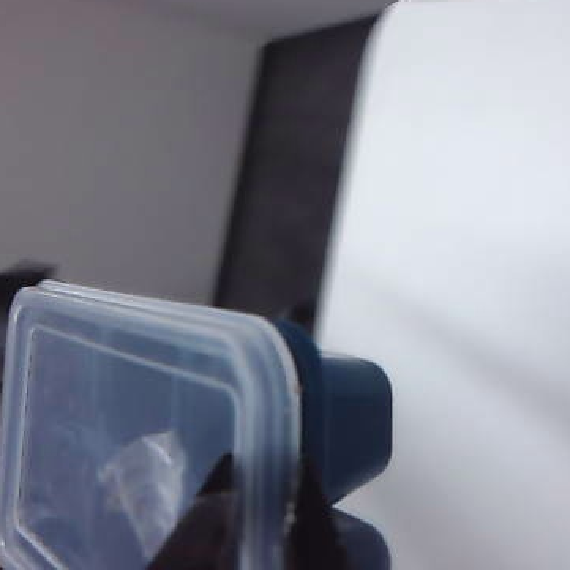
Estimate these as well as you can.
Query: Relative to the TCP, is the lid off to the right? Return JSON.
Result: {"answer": false}
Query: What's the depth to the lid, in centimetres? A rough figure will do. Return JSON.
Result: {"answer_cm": 14}
